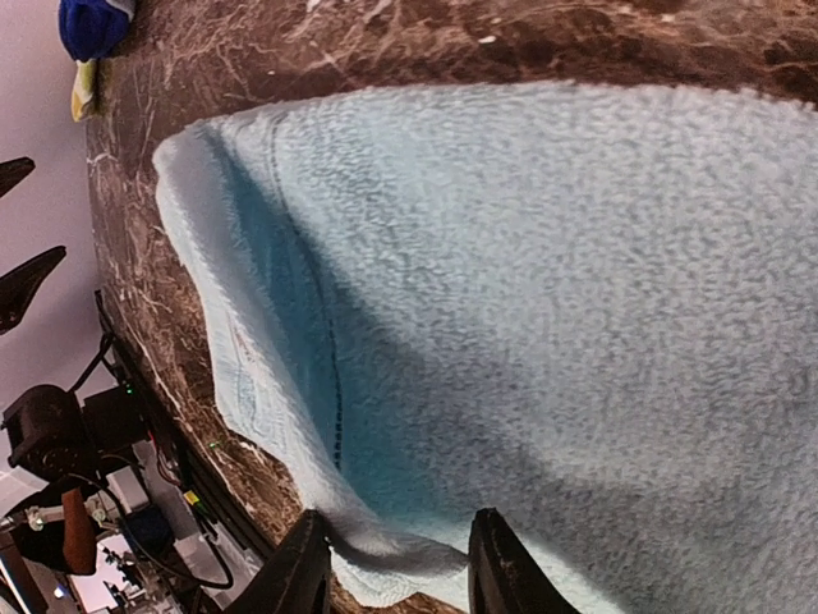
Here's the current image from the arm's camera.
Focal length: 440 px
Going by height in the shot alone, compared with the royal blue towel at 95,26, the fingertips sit lower.
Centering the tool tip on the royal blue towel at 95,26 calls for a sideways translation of 0.222 metres left.
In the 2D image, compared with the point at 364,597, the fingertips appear higher.
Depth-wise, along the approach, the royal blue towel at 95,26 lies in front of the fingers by 0.225 metres.
